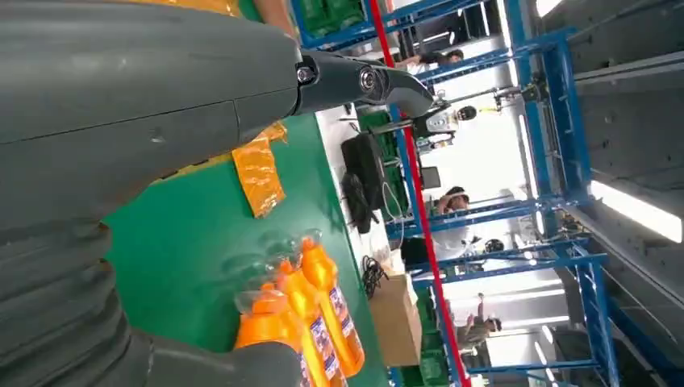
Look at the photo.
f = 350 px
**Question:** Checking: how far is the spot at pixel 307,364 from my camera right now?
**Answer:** 52.6 centimetres.

